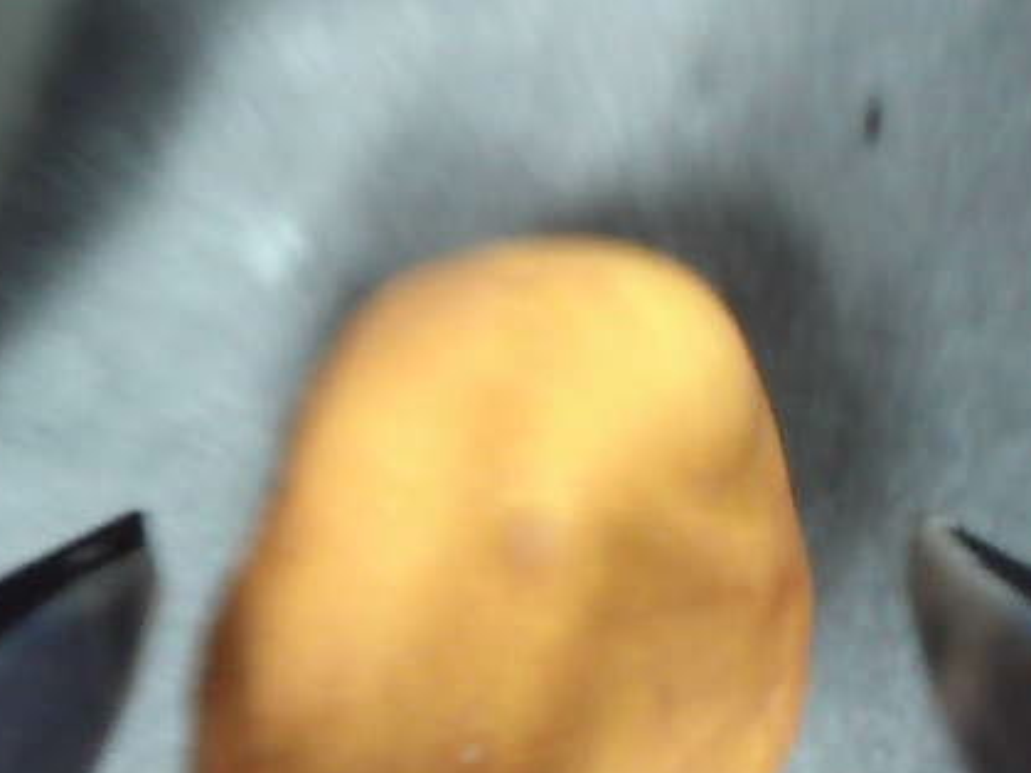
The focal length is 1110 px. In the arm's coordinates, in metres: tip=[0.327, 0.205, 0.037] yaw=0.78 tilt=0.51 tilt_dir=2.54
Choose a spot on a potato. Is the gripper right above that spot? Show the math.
Potato: pixel (517, 574)
Going straight down, the gripper lands at: (532, 540)
Error right in the image ~ 0.002 m
Error up in the image ~ -0.001 m
Image right, in the arm's axes = (cos(yaw), sin(yaw)) = (cos(0.78), sin(0.78)) = (0.711, 0.703)
Image up, in the arm's axes = (-sin(yaw), cos(yaw)) = (-0.703, 0.711)
Move = error right * image right + error up * image up = 0.002 * (0.711, 0.703) + (-0.001) * (-0.703, 0.711) = (0.002, 0.001) m
Goal = tip + move = (0.327, 0.205) + (0.002, 0.001) = (0.329, 0.206) m
Length of the move = sqrt(0.002**2 + 0.001**2) = 0.002 m
Lined up (within 0.02 m)? 0.002 < 0.02, so yes
